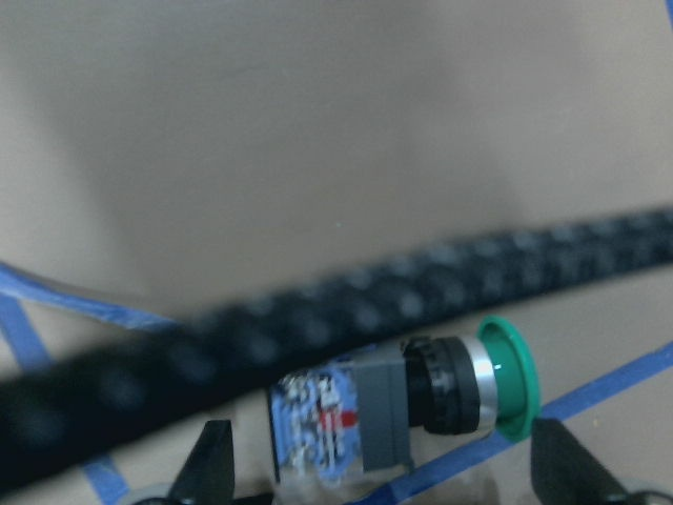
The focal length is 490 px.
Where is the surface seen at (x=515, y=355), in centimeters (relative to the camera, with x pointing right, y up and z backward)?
(5.3, -3.0, -14.7)

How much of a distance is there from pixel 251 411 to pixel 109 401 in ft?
0.14

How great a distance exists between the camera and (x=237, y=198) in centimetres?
15.2

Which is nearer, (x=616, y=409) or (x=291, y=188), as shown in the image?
(x=291, y=188)

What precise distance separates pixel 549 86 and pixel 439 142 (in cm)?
4.2

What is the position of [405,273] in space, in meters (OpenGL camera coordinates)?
(0.022, -0.006, -0.164)

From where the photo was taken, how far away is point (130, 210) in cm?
14.8

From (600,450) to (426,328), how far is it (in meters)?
0.09

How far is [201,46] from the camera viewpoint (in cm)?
14.4

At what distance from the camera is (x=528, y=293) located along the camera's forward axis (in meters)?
0.17

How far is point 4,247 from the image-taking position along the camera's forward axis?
0.473 ft

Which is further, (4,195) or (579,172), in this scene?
(579,172)

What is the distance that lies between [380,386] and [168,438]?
0.07m

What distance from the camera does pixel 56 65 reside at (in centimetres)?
13.9

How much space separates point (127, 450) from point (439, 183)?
13.4 cm

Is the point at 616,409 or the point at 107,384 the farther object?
the point at 616,409

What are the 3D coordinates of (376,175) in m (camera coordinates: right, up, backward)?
(0.012, 0.026, -0.157)

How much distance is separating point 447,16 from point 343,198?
65 mm

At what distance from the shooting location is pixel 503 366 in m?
0.15

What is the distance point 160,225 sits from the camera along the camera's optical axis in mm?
150

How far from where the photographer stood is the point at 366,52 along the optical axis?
151 millimetres
